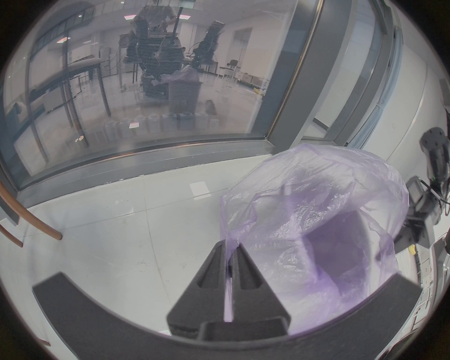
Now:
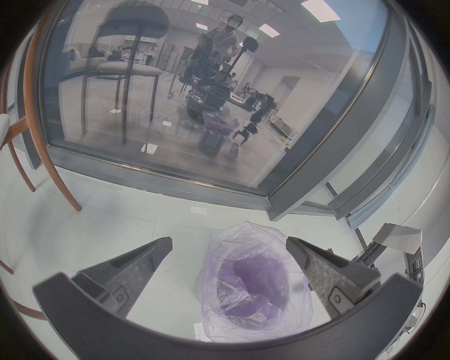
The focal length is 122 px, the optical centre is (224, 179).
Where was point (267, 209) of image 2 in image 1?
[271, 150]
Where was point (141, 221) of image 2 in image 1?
[129, 215]
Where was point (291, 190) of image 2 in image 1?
[291, 117]
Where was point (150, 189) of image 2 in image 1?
[127, 174]
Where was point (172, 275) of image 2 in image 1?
[194, 267]
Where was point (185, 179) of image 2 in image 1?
[165, 147]
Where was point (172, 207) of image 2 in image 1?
[161, 184]
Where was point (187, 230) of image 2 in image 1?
[189, 203]
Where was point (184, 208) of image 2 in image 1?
[176, 179]
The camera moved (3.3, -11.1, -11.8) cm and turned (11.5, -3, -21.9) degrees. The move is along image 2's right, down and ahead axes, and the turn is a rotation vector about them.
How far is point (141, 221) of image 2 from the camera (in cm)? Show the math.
In image 1: (129, 215)
Lens distortion: too large to triangulate
Depth ≈ 41.0 cm
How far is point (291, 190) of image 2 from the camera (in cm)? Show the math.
In image 1: (291, 117)
Lens distortion: too large to triangulate
Depth ≈ 62.1 cm
